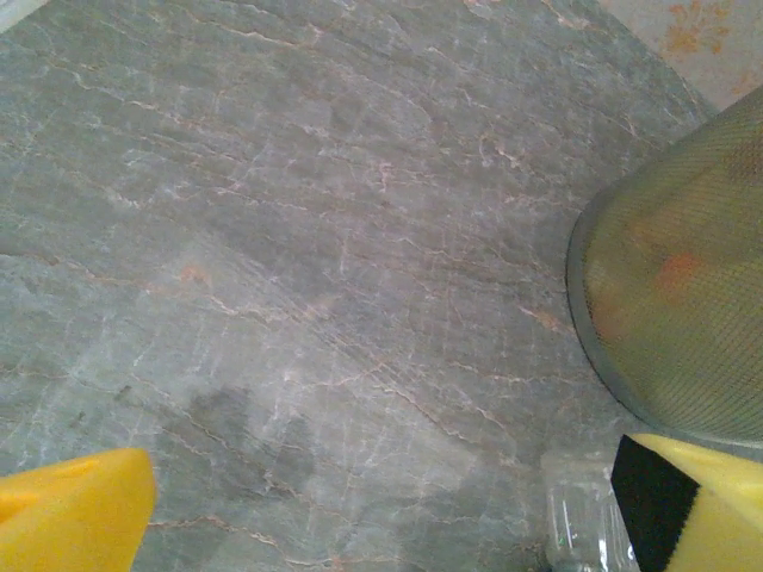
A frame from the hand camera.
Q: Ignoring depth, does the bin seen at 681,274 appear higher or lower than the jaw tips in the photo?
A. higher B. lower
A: A.
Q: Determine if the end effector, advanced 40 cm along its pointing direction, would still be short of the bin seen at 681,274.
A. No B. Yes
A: A.
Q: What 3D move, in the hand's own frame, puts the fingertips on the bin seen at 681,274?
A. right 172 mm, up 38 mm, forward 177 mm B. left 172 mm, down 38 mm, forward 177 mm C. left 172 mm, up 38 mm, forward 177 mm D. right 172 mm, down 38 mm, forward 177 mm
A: D.
